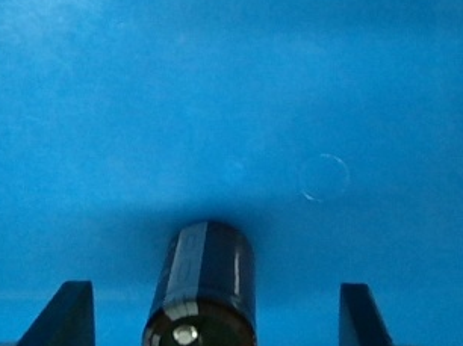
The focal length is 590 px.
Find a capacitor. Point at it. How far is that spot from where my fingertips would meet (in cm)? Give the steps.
Where the fingertips would meet: pixel (214, 329), depth ≈ 16.4 cm
Capacitor: pixel (203, 305), depth ≈ 15.4 cm
Ahead = object depth - fingertip depth = 15.4 - 16.4 = -1.0 cm
Right of the fingertips ≈ -0.2 cm
Down from the fingertips ≈ -1.0 cm
Distance = √(ahead² + right² + down²) = √((-1.0)² + (-0.2)² + (-1.0)²) = 1.4 cm
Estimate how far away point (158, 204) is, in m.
0.192
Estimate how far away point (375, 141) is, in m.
0.188
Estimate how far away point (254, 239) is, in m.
0.196
